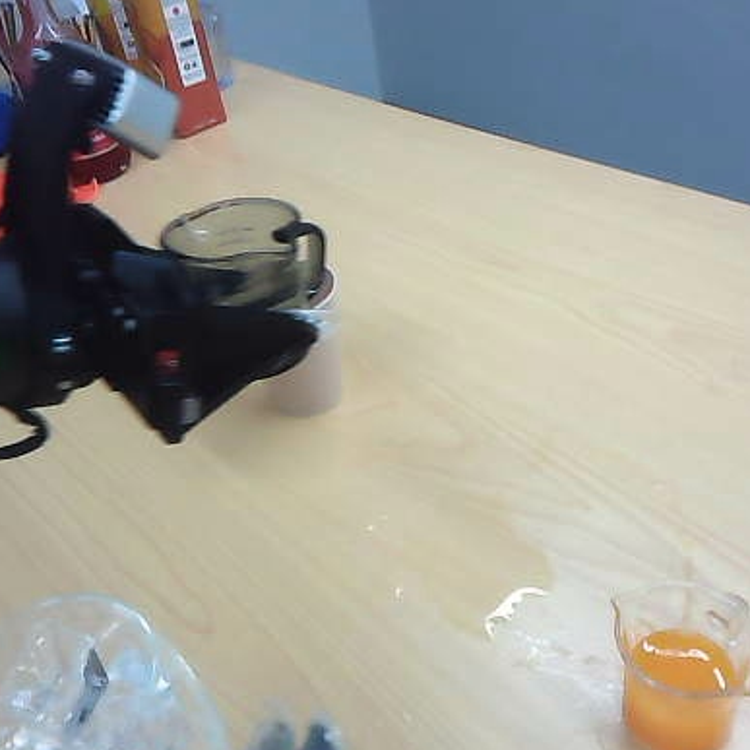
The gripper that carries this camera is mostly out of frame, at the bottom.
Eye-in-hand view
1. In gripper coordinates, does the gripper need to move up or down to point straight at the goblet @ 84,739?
Down.
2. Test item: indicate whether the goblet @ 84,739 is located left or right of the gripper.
Left.
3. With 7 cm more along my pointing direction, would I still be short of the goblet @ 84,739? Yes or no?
Yes.
